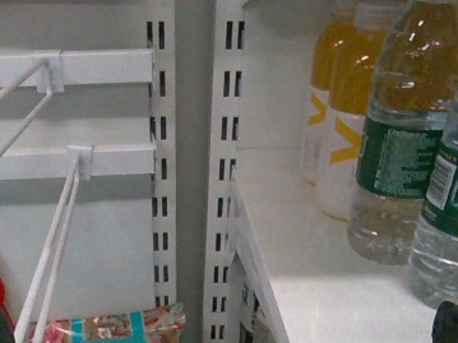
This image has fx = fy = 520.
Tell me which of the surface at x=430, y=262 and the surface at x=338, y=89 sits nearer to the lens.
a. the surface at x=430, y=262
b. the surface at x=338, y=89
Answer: a
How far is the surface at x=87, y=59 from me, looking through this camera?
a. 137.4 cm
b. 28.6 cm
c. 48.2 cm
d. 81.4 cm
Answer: c
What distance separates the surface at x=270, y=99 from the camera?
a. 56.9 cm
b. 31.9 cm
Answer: a
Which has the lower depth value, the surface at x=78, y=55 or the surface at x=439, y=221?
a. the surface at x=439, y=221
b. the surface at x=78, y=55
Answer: a
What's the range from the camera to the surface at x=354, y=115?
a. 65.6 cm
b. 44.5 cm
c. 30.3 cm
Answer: b
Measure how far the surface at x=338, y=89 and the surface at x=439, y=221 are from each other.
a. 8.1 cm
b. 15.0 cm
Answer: b
